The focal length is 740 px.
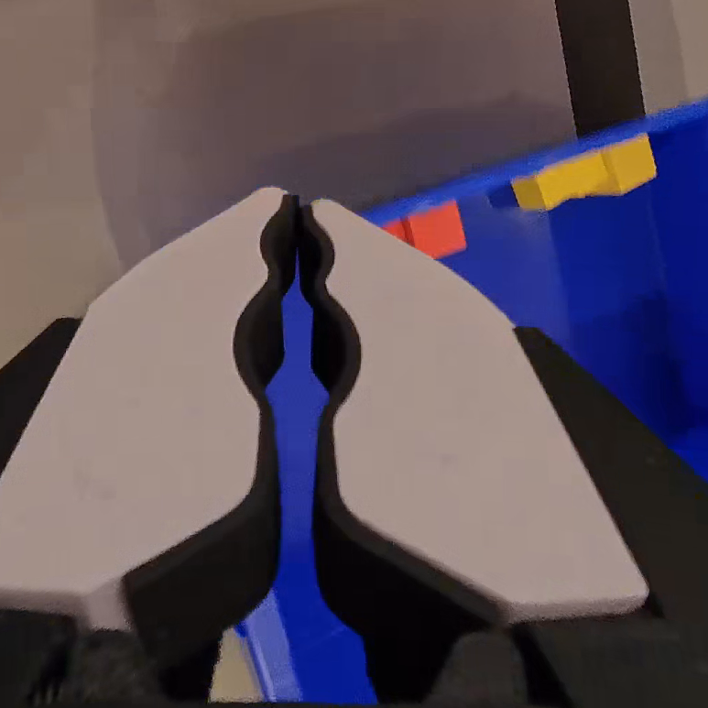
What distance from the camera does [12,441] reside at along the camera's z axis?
78 millimetres

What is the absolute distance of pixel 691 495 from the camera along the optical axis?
0.08 meters

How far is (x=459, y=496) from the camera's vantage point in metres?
0.08

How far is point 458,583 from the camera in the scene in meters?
0.07

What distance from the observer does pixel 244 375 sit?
89 mm

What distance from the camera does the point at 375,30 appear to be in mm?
316

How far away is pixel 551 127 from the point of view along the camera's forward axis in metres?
0.37

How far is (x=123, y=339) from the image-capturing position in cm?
9.1

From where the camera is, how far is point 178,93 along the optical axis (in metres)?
0.28
